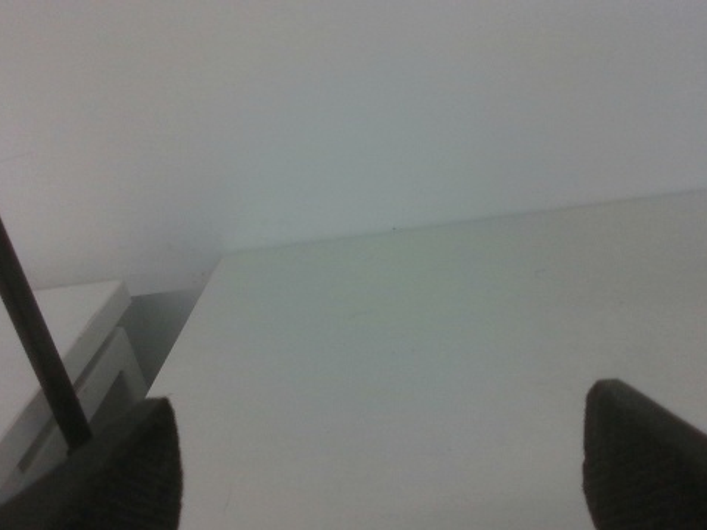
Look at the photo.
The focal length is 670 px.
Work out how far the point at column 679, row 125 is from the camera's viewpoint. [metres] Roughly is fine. About 0.60m
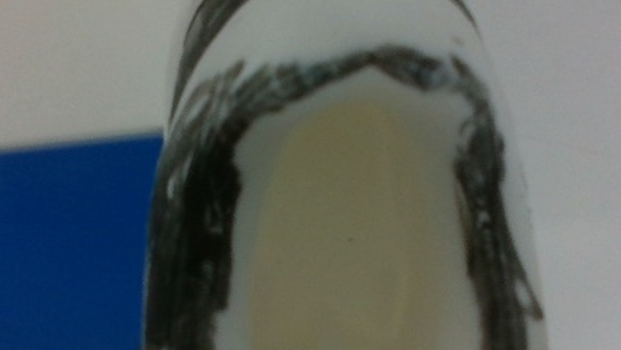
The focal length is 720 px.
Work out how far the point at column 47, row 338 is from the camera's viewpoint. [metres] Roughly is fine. About 0.21m
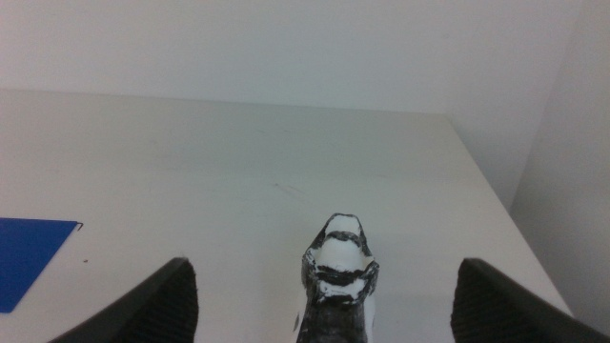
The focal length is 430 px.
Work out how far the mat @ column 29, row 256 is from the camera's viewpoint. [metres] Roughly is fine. About 0.34m
